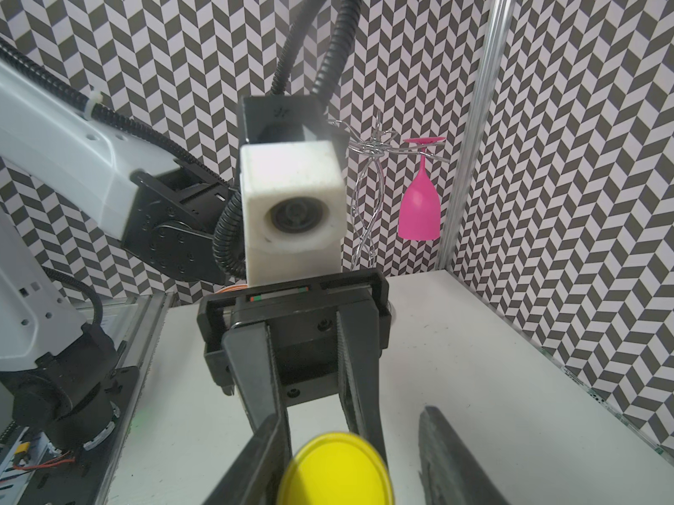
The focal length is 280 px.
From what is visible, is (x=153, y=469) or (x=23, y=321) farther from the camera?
(x=153, y=469)

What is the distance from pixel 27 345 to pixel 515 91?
0.837 meters

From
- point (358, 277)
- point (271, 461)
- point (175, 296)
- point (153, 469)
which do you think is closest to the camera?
point (271, 461)

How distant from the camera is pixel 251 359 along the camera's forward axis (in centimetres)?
12.1

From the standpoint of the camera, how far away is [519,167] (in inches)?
23.40

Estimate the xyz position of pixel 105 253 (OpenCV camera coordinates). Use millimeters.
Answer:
(-482, 4, 579)

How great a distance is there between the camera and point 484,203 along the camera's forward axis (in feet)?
2.261

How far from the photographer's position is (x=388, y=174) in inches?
27.03

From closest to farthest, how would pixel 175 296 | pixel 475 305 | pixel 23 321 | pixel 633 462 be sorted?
pixel 23 321, pixel 633 462, pixel 175 296, pixel 475 305

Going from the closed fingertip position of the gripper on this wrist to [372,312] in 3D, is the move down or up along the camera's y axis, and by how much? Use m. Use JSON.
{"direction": "up", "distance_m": 0.026}

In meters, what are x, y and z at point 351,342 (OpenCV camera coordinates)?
(0.007, 0.040, 0.130)

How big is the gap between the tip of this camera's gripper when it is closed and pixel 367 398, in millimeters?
27

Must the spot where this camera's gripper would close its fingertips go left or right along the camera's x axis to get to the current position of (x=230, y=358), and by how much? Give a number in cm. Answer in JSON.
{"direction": "left", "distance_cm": 5.0}

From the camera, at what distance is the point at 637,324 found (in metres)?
0.421

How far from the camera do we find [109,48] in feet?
1.513

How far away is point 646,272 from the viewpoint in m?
0.409

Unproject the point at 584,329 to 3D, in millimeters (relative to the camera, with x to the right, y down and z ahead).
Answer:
(426, 125, 488)

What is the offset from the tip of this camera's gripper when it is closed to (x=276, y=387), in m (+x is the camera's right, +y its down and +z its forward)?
(-0.029, -0.001, 0.024)

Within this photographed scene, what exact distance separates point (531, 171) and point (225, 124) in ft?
1.988

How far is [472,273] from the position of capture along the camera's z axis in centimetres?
74.5

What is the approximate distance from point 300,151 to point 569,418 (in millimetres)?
609

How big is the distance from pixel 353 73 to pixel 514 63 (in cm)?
32.6

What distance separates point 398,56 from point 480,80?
7.68 inches

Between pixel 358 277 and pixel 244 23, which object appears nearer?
pixel 358 277

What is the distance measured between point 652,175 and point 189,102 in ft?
2.400

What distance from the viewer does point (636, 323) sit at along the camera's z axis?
42.1cm

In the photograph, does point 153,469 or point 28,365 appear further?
point 153,469
